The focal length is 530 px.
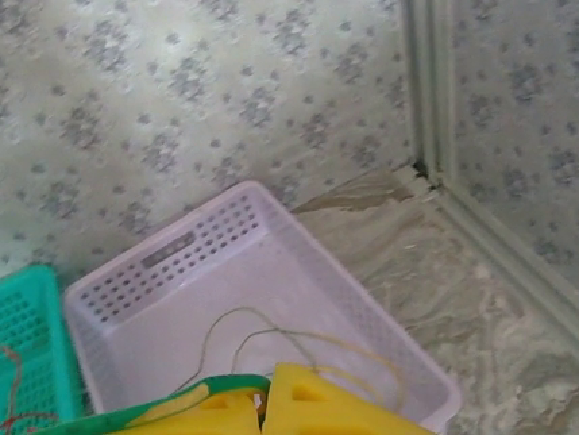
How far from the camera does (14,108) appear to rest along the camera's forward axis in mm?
461

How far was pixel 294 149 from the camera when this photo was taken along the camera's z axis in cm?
62.8

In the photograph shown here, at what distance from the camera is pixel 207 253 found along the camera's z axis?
62.7 centimetres

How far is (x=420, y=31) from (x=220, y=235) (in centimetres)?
31.8

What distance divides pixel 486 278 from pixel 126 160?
0.393 meters

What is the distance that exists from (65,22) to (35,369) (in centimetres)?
39.2

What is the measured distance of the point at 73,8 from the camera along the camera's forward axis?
16.98 inches

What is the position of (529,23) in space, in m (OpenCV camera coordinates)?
(0.204, -0.165, 0.454)

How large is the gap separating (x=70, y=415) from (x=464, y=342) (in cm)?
36.1

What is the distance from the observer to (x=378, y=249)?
61.1 centimetres

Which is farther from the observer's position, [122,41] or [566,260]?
[566,260]

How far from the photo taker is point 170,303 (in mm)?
618

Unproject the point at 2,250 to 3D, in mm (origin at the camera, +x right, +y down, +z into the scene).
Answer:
(-309, 36, 546)

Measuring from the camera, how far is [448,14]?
0.544 meters

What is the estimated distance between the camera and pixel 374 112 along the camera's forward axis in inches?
25.33

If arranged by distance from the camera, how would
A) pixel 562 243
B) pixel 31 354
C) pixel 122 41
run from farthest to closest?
pixel 31 354 > pixel 562 243 > pixel 122 41

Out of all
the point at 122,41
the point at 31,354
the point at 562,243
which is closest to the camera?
the point at 122,41

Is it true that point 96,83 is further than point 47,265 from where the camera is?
No

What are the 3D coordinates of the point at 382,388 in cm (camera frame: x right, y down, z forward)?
(8.5, 15.8, 49.8)

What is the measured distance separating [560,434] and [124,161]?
46.7 centimetres

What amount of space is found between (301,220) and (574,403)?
1.120 feet

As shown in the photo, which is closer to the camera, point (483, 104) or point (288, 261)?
point (483, 104)

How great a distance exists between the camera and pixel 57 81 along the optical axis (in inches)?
18.22
